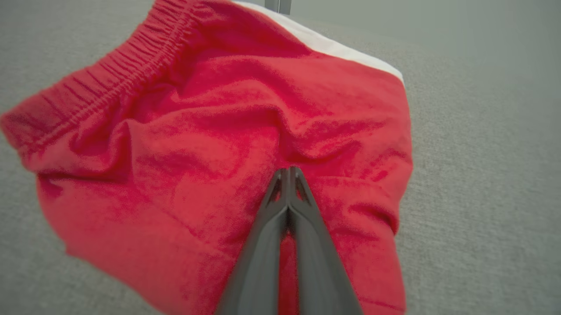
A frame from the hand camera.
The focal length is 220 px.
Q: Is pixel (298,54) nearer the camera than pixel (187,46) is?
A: No
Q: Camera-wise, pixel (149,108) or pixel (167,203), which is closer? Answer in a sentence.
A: Pixel (149,108) and pixel (167,203) differ in depth, and the closer of them is pixel (167,203).
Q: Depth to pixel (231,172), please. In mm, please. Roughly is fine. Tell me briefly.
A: The camera's distance to pixel (231,172) comes out to 104 mm.
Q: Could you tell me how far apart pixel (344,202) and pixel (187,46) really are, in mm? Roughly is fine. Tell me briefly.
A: Straight-line distance, pixel (344,202) to pixel (187,46): 121 mm.
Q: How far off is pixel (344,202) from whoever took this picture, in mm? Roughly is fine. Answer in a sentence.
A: The estimated depth of pixel (344,202) from the camera is 91 mm.
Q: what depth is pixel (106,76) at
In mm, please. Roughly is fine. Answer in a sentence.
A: From the viewpoint of this photo, pixel (106,76) is 104 mm away.
